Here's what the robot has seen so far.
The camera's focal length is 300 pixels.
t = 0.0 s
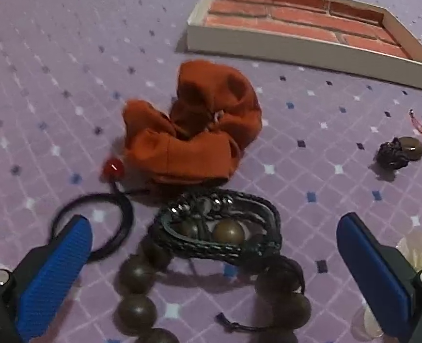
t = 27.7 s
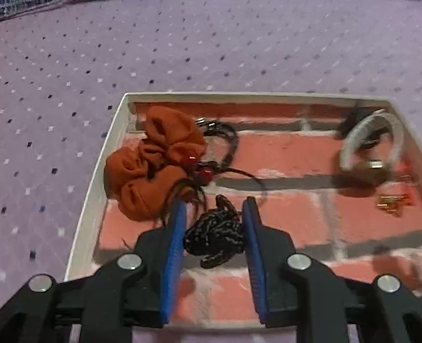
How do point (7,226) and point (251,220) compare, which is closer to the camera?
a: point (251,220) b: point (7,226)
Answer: a
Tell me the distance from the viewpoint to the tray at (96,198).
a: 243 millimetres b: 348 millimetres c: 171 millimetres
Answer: a
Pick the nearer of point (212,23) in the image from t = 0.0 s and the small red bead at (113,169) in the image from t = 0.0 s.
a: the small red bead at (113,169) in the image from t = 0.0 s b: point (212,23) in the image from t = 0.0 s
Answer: a
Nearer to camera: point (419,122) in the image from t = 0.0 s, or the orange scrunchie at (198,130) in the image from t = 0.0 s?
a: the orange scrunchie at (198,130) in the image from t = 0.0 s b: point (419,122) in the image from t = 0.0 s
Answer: a
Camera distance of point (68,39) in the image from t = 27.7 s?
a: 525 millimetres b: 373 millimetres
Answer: a
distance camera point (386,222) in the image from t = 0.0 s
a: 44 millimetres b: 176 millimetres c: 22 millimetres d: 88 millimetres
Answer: b
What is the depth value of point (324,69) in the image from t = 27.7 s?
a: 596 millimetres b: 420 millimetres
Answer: b
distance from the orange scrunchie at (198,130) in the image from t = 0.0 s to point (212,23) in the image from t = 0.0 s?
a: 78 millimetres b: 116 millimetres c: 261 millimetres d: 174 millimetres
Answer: c
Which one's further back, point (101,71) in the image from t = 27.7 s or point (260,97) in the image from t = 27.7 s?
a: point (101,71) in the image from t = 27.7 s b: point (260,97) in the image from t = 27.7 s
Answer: a
